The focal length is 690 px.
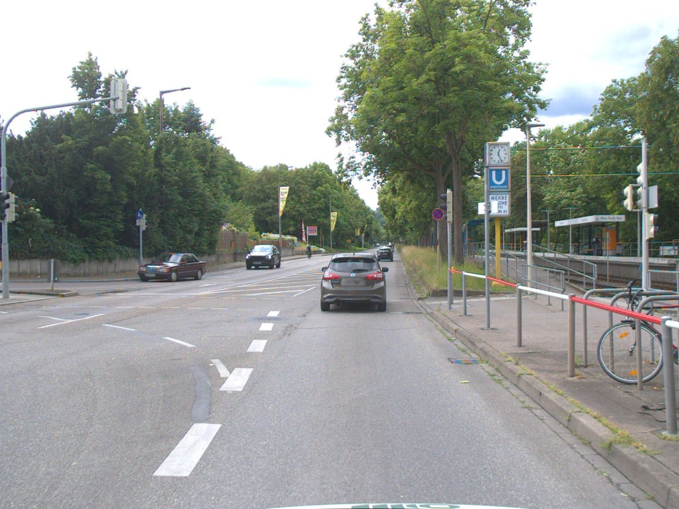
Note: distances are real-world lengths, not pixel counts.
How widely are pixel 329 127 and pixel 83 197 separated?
12.9 metres

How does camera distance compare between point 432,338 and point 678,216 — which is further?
point 678,216

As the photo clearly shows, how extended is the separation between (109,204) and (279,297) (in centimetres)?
1604

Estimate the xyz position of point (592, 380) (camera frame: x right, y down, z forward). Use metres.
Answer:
(2.80, 1.33, 7.49)

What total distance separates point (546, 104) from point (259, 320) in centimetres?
1373

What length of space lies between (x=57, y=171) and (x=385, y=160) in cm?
1556

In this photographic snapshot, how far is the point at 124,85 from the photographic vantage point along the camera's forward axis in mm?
21434

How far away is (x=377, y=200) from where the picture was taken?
74.9 meters

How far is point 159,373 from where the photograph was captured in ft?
29.1

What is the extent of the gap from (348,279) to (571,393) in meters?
10.7

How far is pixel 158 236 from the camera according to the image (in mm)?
42585

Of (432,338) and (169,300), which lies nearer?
(432,338)

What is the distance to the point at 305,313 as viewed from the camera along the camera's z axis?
59.0 ft

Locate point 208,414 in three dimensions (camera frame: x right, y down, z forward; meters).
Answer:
(-1.27, 1.47, 6.71)

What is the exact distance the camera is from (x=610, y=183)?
49731 mm

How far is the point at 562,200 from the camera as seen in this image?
7623cm

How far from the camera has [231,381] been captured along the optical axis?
27.4 feet

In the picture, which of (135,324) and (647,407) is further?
(135,324)

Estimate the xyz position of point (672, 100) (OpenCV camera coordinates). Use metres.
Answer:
(17.84, -7.85, 35.95)

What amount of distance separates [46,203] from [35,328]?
2006 cm

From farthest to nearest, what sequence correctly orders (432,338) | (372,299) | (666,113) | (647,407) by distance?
(666,113) > (372,299) > (432,338) > (647,407)

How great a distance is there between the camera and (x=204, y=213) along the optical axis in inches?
1966

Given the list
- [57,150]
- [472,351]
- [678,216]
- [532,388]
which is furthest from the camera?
[678,216]
